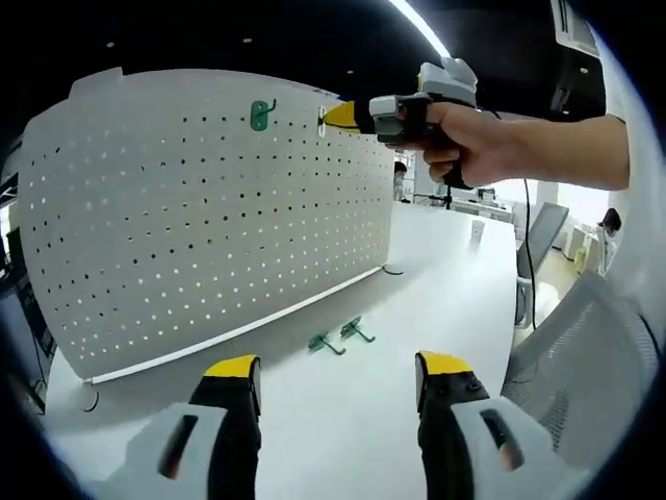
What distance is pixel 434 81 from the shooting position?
0.166 metres

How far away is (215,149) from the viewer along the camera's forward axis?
0.217 metres

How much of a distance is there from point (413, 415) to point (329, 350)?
0.488 ft

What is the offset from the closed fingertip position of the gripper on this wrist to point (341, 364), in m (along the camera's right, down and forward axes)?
(0.011, 0.093, 0.141)

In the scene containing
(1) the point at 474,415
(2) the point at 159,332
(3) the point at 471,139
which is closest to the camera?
(1) the point at 474,415

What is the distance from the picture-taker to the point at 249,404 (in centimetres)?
6.5

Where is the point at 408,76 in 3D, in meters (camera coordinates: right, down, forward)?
(1.187, -2.898, 2.568)

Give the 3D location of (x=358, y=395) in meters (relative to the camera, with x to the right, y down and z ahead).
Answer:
(0.027, 0.162, 0.217)

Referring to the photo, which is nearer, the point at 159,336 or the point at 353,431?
the point at 353,431

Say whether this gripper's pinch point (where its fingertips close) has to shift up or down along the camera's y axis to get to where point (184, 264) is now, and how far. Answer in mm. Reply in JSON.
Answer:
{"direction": "up", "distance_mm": 39}

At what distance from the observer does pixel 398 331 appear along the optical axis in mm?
327

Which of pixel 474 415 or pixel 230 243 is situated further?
pixel 230 243

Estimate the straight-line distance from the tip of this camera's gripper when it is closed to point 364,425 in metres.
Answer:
0.142

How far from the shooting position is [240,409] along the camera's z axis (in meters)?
0.061

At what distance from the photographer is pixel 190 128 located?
0.605ft

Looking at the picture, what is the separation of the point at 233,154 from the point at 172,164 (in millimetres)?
81

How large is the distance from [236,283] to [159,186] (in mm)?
170

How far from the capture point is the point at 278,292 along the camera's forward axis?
1.142 feet

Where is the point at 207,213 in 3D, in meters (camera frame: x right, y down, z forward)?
(-0.157, -0.051, 0.234)

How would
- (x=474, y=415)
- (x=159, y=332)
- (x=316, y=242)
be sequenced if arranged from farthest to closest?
(x=316, y=242) → (x=159, y=332) → (x=474, y=415)

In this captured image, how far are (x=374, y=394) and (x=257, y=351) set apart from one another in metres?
0.169

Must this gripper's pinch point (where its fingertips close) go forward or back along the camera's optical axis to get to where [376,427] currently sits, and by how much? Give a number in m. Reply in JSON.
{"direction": "forward", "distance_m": 0.050}

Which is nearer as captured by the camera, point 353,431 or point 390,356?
point 353,431

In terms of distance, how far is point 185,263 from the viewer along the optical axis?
22.8 centimetres

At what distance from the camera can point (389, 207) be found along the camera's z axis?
52.1 centimetres

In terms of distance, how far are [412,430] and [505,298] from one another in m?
0.405

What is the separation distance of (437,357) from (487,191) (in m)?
4.290
